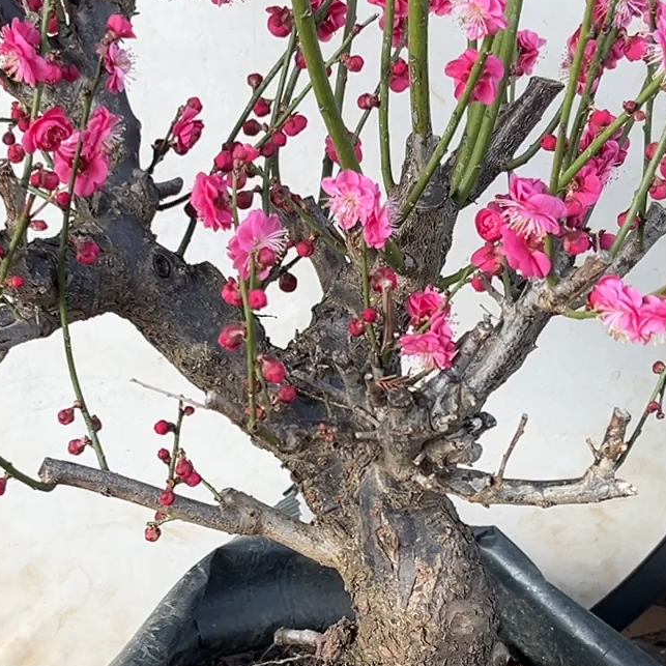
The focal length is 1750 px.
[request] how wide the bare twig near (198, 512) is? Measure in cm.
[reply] Probably around 1.0 centimeters.
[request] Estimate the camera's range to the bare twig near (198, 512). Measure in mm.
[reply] That's 733 millimeters.
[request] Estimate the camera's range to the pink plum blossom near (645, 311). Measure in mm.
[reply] That's 553 millimeters.
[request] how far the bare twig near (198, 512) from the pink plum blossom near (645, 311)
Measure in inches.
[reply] I get 9.6 inches.
